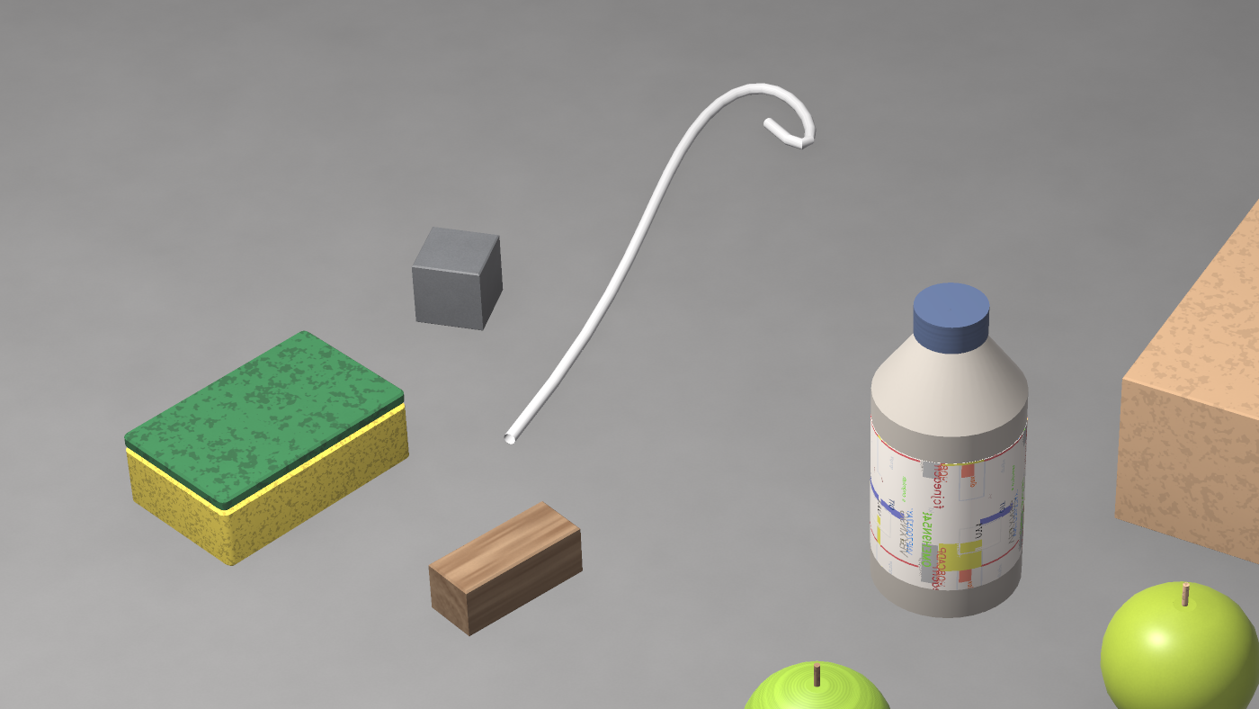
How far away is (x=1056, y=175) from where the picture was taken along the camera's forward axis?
184.5 centimetres

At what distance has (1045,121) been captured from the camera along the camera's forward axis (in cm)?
188.3

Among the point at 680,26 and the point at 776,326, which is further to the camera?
the point at 680,26

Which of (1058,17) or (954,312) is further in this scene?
(1058,17)

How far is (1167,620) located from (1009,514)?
0.097 metres

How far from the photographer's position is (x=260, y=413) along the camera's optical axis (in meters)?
1.659

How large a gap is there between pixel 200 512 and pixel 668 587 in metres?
0.199

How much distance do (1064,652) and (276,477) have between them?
0.335m

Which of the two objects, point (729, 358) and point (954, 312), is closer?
point (954, 312)

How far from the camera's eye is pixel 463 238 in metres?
1.765

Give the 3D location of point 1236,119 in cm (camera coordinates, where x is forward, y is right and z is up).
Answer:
(187.9, 29.3, 11.3)

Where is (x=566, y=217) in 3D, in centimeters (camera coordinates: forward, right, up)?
(183.1, -2.9, 6.5)

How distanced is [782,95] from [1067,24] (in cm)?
15.8

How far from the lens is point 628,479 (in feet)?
5.492

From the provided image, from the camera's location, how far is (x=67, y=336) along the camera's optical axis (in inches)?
69.64

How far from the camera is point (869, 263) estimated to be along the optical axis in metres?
1.794

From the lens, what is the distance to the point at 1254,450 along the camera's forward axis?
1.582 metres
